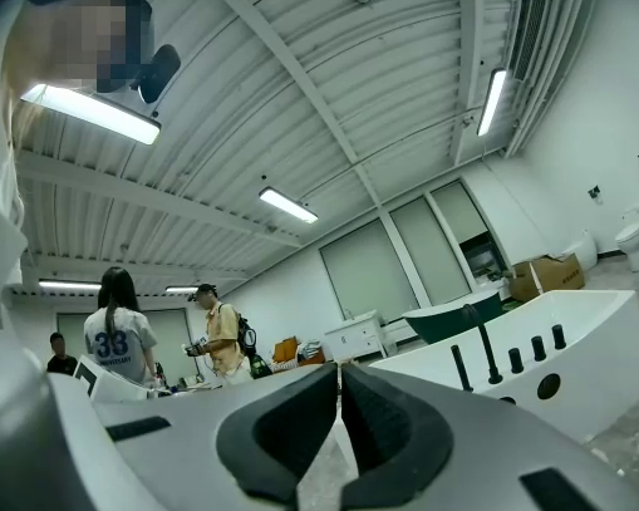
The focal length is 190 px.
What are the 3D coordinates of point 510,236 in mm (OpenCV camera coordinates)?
(3440, -398, 2459)

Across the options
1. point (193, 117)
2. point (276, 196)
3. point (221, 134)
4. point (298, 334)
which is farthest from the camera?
point (298, 334)

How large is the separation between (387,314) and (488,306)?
2.115m

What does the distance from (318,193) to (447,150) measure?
2.512 m

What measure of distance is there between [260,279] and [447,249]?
4.569 m

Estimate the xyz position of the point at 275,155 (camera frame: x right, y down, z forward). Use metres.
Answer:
(-0.535, -1.193, 2.110)

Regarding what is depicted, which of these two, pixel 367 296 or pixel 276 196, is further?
pixel 367 296

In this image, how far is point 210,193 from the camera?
2288mm

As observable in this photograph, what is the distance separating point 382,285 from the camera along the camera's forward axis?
3703 mm

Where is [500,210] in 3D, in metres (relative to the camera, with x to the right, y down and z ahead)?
(3.351, -0.908, 2.604)

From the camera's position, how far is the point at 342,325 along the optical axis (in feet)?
11.128

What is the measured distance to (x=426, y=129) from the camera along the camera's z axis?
198.5cm

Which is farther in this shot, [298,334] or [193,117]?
[298,334]

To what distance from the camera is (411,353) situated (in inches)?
45.57

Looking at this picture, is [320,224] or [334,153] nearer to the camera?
[334,153]

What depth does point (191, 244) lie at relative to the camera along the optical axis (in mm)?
3074

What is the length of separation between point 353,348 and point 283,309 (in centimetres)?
210.0

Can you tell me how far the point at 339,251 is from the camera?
4.236m

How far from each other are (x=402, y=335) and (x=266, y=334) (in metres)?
3.406

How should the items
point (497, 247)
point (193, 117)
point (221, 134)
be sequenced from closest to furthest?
point (193, 117), point (221, 134), point (497, 247)

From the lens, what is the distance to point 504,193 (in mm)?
2580

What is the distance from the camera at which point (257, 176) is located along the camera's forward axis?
2.332m

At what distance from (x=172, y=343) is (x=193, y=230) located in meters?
3.721
